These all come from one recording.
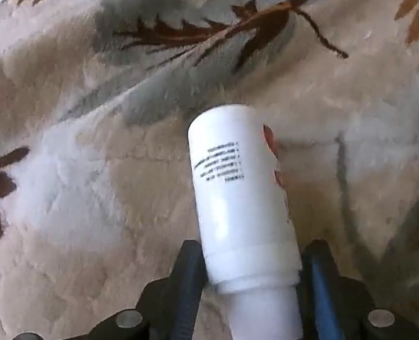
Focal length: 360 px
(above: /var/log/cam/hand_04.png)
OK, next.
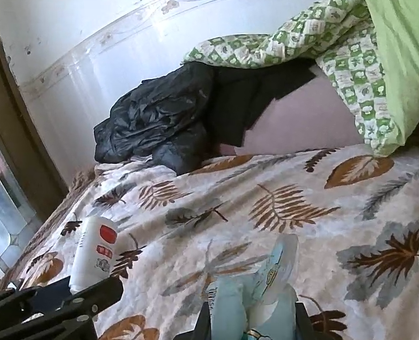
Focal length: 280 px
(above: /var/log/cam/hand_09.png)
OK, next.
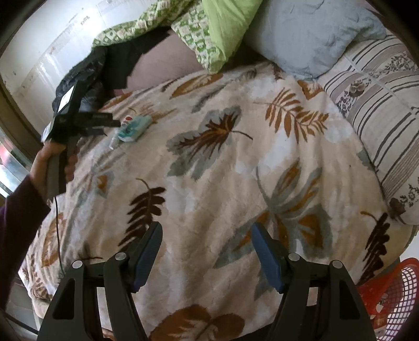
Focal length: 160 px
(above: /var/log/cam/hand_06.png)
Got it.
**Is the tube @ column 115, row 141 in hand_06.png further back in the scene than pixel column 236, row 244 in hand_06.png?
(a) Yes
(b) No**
(a)

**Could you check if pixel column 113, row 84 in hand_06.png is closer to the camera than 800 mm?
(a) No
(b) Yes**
(b)

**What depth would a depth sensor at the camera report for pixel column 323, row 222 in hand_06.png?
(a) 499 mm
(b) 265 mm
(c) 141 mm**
(c)

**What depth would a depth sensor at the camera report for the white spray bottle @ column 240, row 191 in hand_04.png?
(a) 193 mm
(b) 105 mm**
(b)

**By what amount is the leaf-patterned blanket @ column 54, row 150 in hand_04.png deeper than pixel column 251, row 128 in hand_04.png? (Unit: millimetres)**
25 mm

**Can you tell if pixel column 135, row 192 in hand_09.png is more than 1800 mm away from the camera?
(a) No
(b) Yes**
(a)

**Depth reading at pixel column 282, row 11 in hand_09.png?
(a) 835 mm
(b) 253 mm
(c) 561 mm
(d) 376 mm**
(a)

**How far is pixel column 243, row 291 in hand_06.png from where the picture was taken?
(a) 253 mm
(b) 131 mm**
(b)

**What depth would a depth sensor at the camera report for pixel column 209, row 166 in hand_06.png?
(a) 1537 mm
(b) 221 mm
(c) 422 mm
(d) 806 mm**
(b)

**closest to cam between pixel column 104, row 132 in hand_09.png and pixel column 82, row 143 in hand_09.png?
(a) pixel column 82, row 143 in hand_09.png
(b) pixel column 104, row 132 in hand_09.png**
(b)

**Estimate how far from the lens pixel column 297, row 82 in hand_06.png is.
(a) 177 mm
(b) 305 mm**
(b)

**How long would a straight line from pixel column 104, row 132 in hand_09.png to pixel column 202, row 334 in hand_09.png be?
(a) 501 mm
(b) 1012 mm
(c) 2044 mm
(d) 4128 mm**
(b)

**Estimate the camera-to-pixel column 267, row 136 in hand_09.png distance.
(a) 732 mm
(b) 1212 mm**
(a)

